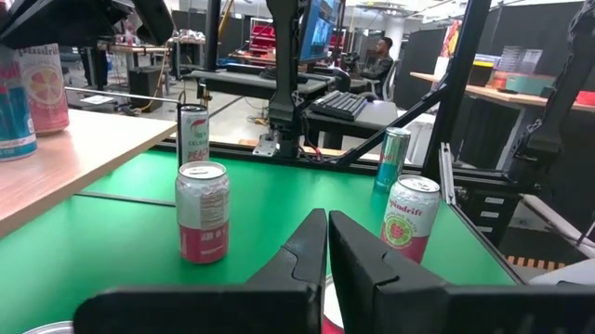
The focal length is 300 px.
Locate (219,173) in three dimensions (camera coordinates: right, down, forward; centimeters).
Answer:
(-9.8, 0.4, 36.9)

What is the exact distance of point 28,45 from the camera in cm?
25.3

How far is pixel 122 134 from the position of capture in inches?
15.07

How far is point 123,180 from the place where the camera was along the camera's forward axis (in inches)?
22.97

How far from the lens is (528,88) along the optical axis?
216.6cm

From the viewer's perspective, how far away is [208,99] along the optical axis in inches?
47.97

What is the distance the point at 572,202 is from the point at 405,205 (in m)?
2.785

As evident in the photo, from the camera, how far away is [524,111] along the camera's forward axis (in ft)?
6.892

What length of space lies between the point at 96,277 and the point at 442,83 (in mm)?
724

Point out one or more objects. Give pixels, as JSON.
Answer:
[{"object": "seated person", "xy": [380, 61]}]

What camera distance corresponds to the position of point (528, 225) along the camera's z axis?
2.418 m

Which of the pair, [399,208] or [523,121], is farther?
[523,121]

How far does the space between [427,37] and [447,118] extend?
3.467 m

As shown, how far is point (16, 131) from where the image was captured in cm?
27.5

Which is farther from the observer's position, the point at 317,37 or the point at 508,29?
the point at 508,29

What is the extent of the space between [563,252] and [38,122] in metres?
2.887

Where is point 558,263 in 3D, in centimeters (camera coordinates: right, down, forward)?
(173.3, 62.8, 200.2)

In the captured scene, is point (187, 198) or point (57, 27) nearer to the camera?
point (57, 27)
